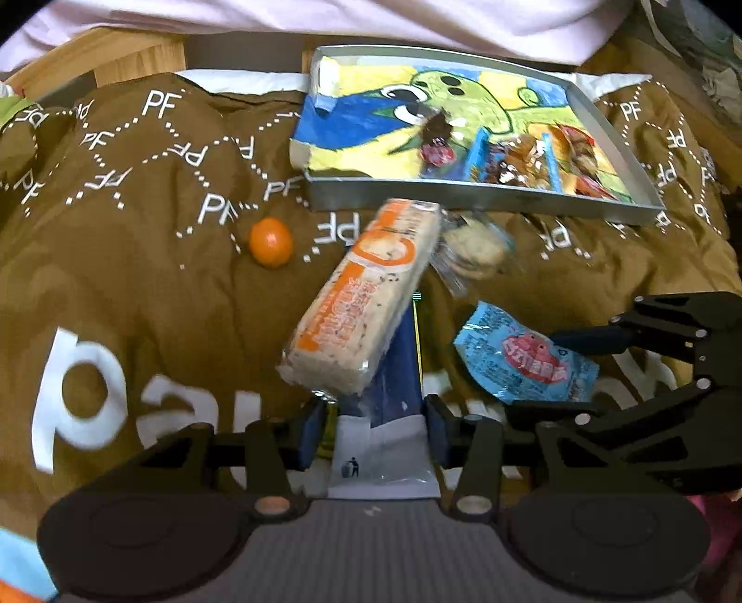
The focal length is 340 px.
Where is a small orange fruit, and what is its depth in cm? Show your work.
Pixel: (271, 241)
Endpoints: (251, 252), (291, 233)
Apparent size = √((291 - 251)² + (252 - 233)²) = 44 px
Actual size ≈ 2.9 cm
Distance from the camera = focal length × actual size / apparent size = 340 × 2.9 / 44 = 22.4 cm
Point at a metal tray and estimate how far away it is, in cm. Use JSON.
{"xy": [328, 193], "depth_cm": 22.9}
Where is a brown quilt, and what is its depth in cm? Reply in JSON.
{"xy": [143, 321], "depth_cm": 16.0}
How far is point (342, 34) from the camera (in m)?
0.297
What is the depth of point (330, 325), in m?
0.141
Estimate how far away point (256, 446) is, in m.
0.081
